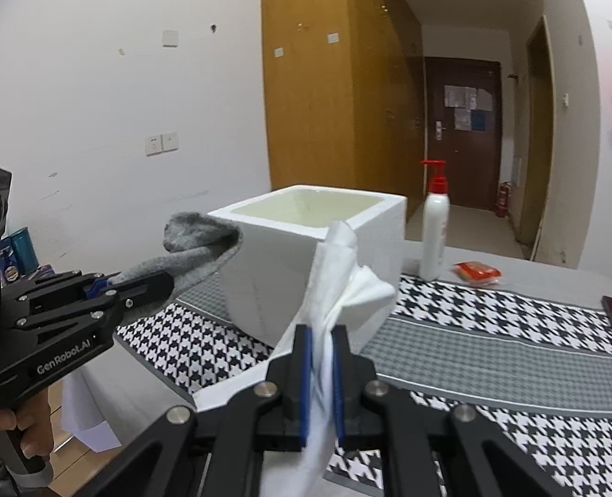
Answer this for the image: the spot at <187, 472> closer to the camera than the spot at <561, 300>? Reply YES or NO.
YES
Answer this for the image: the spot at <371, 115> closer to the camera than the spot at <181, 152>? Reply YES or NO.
NO
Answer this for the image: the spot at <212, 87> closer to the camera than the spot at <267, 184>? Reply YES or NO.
YES
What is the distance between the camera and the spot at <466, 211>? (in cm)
around 329 cm
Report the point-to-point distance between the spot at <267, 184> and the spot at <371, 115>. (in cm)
around 79 cm
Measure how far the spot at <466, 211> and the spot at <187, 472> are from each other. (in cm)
around 390 cm
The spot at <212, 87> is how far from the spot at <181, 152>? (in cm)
around 40 cm
